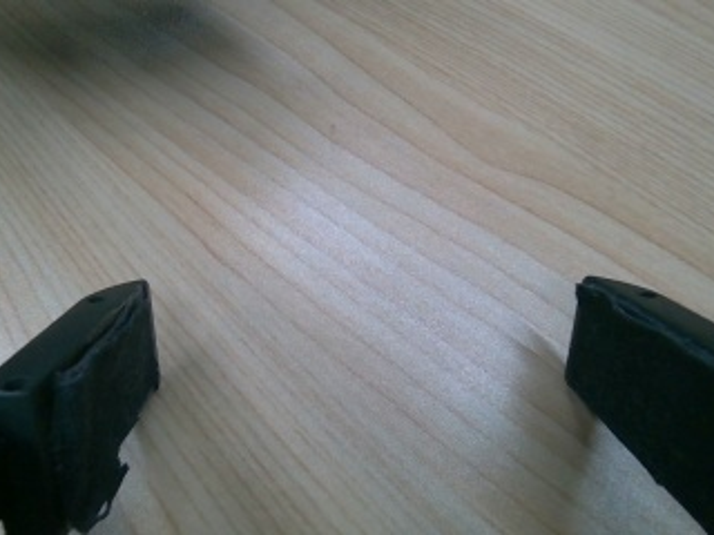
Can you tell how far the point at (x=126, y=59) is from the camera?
14.0 cm
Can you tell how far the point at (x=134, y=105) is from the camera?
13.2 cm
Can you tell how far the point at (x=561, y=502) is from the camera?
9.3 cm
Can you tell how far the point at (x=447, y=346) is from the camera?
10.6 cm
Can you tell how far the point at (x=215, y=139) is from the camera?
12.8 cm
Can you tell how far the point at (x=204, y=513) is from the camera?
8.7 cm
